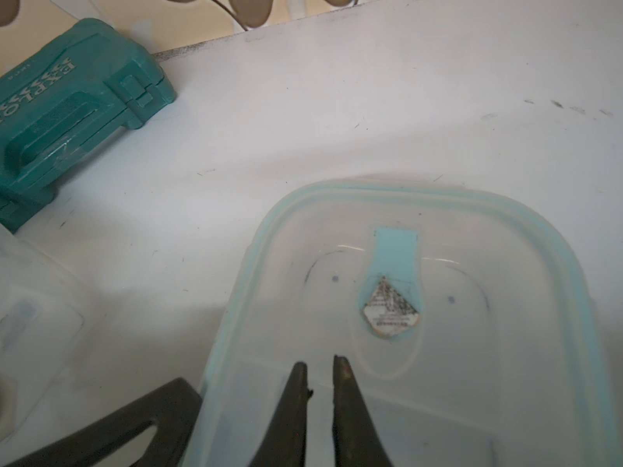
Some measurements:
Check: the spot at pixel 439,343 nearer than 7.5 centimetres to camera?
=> no
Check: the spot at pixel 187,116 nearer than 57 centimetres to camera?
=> yes
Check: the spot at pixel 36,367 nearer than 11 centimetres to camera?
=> no
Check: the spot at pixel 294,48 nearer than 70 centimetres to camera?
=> yes
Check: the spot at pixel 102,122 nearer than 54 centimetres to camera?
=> yes
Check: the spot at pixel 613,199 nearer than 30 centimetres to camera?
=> yes
